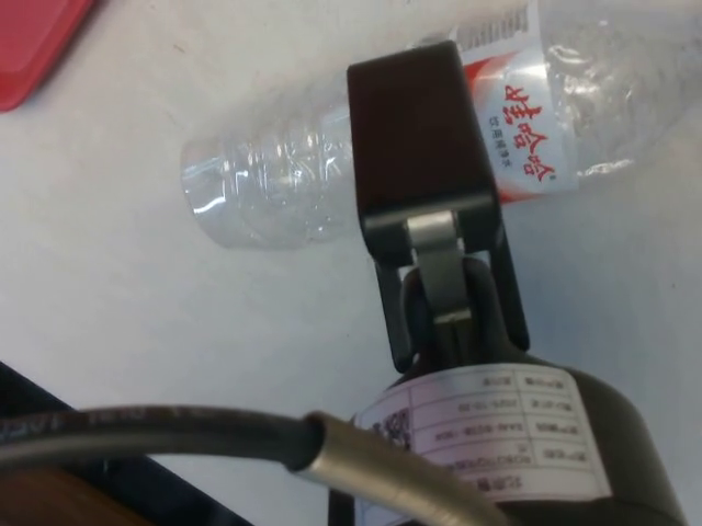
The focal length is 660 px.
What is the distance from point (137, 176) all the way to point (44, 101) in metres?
0.056

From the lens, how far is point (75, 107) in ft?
1.095

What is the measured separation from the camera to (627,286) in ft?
1.090

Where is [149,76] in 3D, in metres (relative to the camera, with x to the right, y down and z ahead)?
(-0.094, -0.092, 0.312)

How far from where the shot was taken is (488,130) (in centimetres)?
23.1

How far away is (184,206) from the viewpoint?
14.23 inches

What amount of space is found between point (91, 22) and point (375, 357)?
0.237 metres

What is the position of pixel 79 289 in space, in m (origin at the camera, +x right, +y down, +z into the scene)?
(-0.175, 0.010, 0.429)

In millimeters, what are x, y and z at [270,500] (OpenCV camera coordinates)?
(-69, 188, 558)

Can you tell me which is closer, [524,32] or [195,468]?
[524,32]

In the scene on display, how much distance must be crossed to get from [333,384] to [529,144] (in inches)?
9.80

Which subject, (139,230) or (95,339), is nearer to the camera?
(139,230)

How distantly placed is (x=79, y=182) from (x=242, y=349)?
0.142 meters

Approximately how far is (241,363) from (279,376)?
1.03 inches

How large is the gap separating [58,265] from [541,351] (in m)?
0.296

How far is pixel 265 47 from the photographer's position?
0.952ft

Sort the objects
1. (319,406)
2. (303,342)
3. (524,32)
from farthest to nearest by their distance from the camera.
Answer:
(319,406) > (303,342) > (524,32)

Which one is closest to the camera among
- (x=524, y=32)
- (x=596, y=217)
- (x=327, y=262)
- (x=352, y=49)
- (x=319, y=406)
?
(x=524, y=32)

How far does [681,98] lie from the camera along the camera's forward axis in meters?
0.222

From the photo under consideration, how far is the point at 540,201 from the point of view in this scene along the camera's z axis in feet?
1.020

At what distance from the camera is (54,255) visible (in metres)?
0.412

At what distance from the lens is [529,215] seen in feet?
1.041

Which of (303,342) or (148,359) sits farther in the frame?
(148,359)
